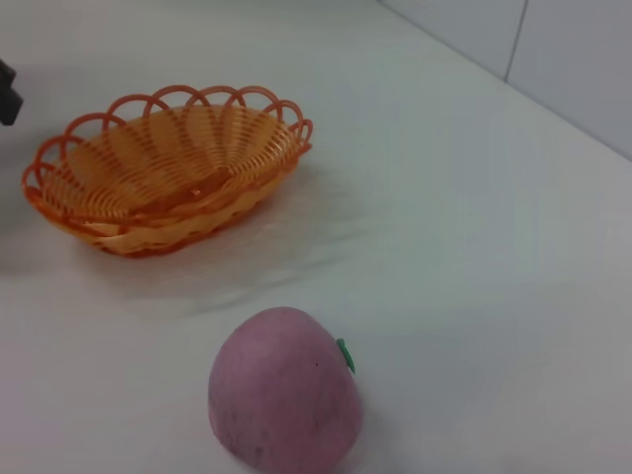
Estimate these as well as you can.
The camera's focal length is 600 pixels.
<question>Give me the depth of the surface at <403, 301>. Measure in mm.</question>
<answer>317 millimetres.</answer>
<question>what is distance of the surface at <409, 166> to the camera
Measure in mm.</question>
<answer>431 millimetres.</answer>
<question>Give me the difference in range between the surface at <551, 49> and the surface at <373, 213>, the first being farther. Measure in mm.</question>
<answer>123 millimetres.</answer>
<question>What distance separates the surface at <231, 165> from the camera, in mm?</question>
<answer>373 millimetres.</answer>
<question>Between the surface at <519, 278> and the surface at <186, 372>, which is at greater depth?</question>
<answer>The surface at <519, 278>.</answer>
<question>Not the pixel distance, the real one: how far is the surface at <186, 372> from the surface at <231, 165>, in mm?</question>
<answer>147 millimetres.</answer>
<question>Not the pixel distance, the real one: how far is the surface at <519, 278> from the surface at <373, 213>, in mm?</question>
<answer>97 millimetres.</answer>
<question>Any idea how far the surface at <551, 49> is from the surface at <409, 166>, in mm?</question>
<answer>181 millimetres.</answer>
